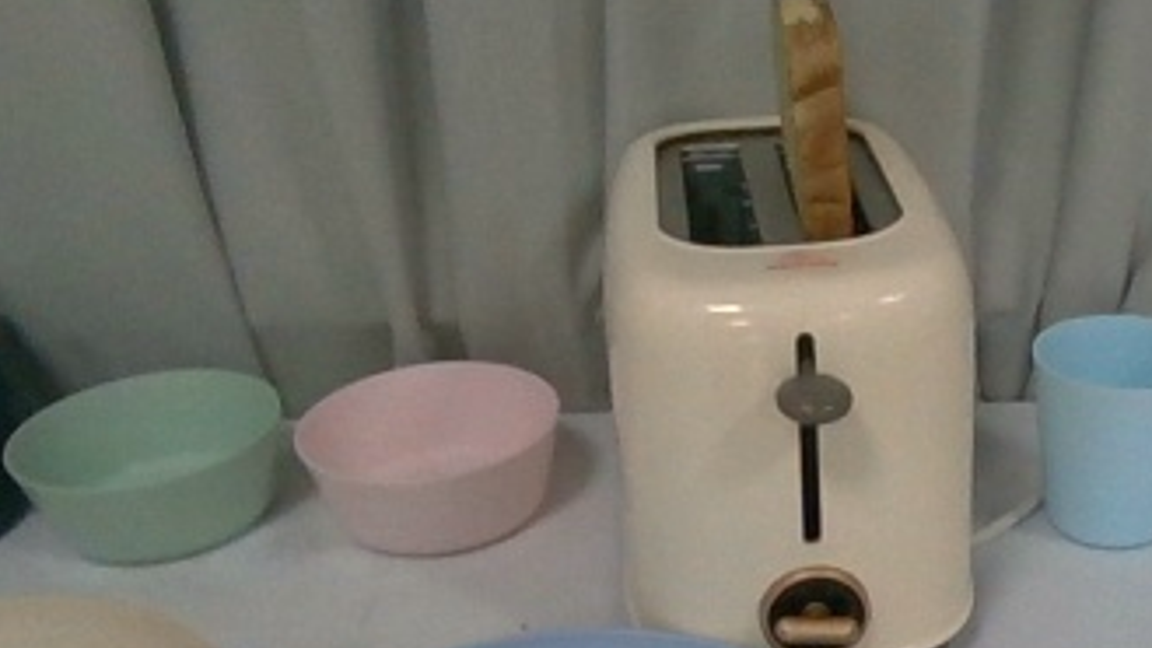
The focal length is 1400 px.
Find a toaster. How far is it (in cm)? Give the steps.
Pixel: (793, 376)
Edges: (614, 395), (971, 395)
Size in pixels = 971 - 614 = 357 px
True size: about 12.5 cm
Depth = focal length * true size / size in pixels = 1400 * 12.5 / 357 = 49.0 cm
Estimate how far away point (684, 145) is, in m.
0.597
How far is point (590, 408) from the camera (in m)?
0.709
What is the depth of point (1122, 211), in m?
0.643
